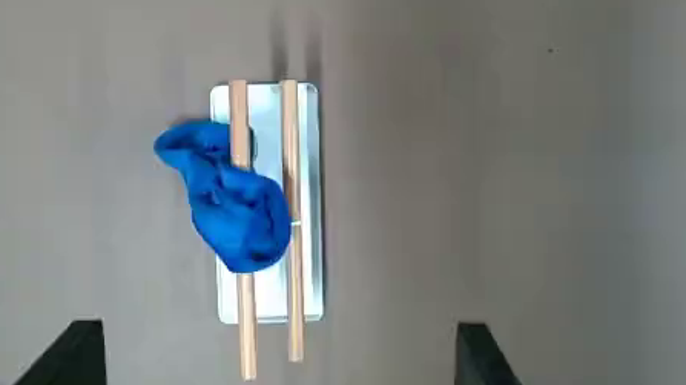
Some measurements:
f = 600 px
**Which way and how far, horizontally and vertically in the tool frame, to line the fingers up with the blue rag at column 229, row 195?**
6.3 centimeters to the left; 3.1 centimeters down.

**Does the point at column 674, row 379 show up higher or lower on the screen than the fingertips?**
Lower.

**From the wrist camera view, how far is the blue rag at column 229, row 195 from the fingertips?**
~30.9 centimeters.

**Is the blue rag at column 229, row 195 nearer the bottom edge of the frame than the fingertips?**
No.

